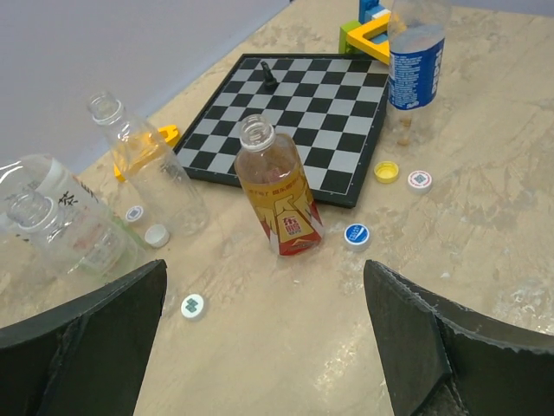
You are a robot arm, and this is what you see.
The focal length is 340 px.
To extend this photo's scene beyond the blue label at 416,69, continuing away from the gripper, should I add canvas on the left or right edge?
right

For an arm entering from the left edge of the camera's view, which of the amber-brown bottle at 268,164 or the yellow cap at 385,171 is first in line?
the amber-brown bottle

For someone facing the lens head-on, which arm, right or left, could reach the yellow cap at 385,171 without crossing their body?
left

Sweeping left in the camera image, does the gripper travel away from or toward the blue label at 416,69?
away from

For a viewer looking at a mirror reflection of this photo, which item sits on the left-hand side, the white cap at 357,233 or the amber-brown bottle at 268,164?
the white cap

